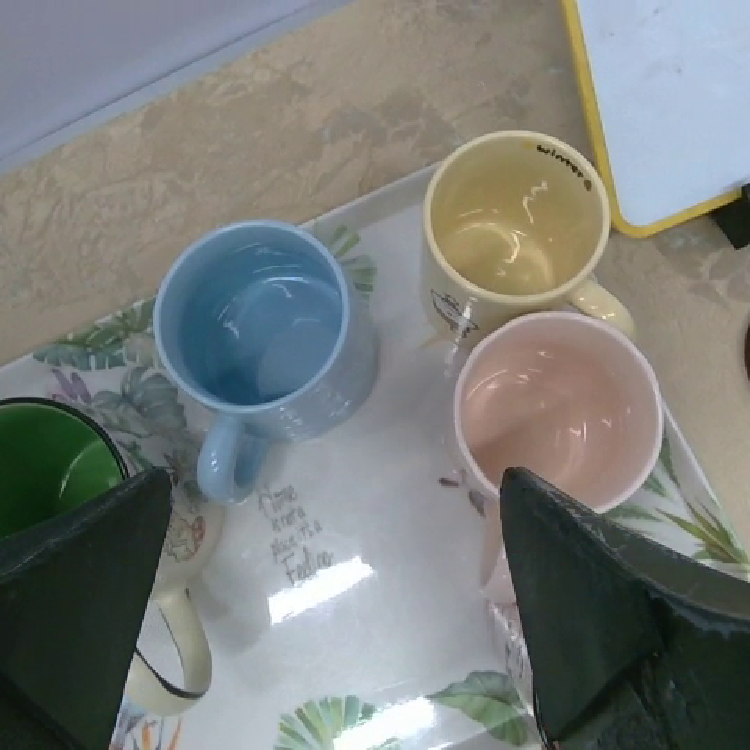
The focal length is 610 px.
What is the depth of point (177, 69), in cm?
40.7
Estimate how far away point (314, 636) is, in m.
0.332
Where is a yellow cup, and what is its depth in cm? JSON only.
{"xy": [517, 203], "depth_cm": 31.8}
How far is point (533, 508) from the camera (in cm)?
12.1
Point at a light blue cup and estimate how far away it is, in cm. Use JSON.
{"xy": [263, 327], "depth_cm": 35.7}
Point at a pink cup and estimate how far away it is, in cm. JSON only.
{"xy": [555, 397], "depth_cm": 33.5}
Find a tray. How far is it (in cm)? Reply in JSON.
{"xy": [357, 636], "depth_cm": 33.0}
